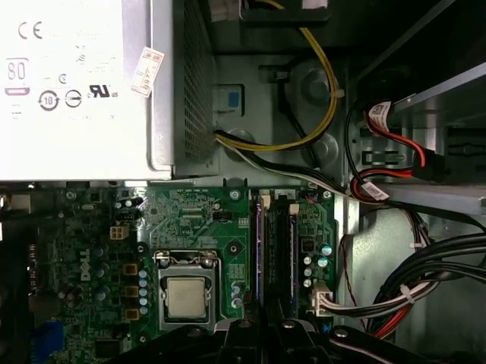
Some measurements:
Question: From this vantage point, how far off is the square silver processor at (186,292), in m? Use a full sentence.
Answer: From where the picture was taken, the square silver processor at (186,292) is about 0.236m away.

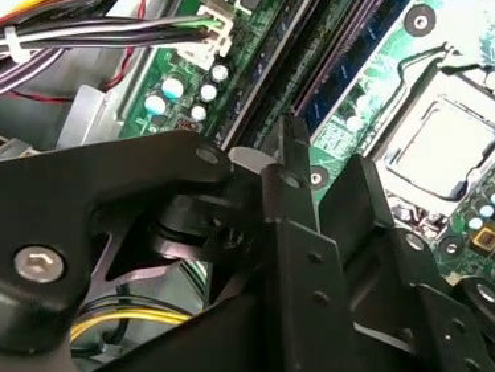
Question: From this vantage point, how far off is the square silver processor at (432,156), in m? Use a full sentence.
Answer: From where the picture was taken, the square silver processor at (432,156) is about 0.215m away.

